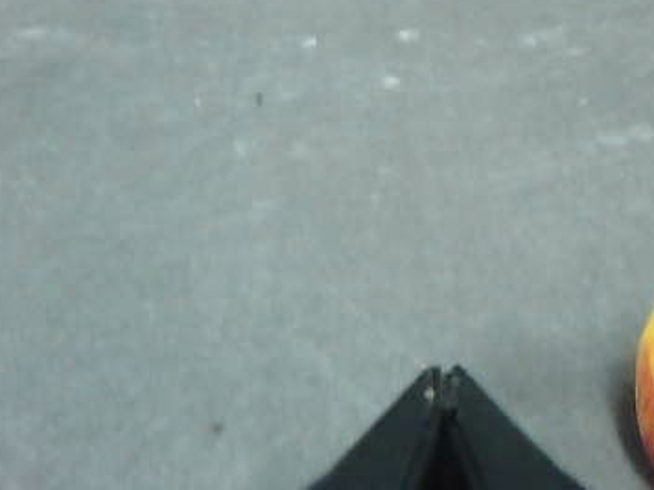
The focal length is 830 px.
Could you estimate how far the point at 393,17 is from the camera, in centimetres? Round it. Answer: 59 cm
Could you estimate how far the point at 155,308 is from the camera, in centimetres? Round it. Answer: 34 cm
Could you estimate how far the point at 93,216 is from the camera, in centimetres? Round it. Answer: 40 cm
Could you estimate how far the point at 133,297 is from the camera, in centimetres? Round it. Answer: 35 cm
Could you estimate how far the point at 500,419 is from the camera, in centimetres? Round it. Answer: 11 cm
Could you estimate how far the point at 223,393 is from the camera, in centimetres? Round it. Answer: 30 cm
